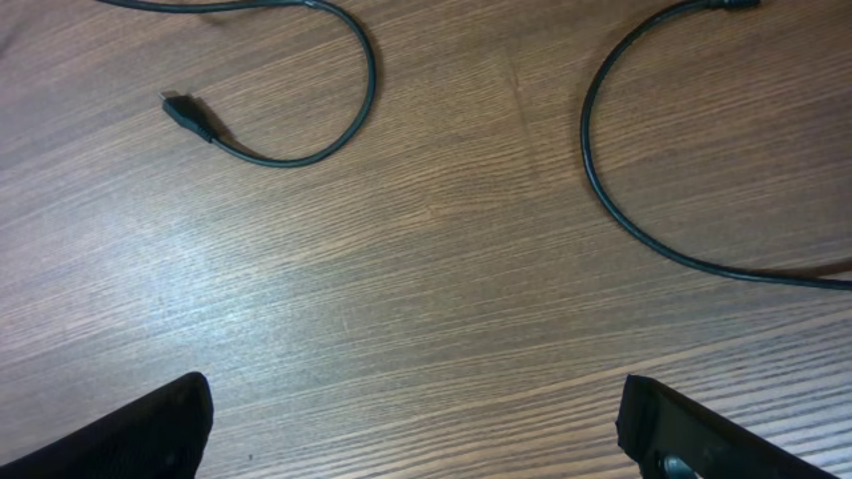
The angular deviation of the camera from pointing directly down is 9°.
